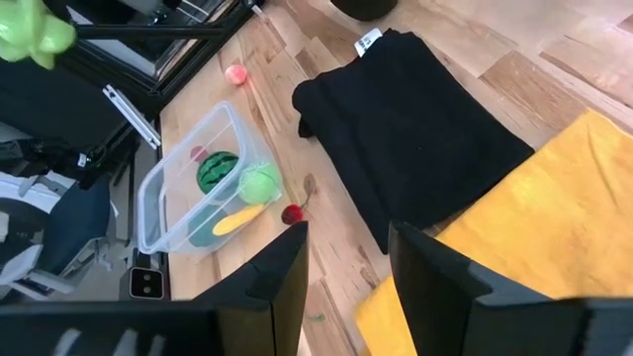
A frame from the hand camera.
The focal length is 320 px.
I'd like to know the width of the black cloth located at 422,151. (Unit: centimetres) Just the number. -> 13.9
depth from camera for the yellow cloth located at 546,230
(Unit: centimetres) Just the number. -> 21.3
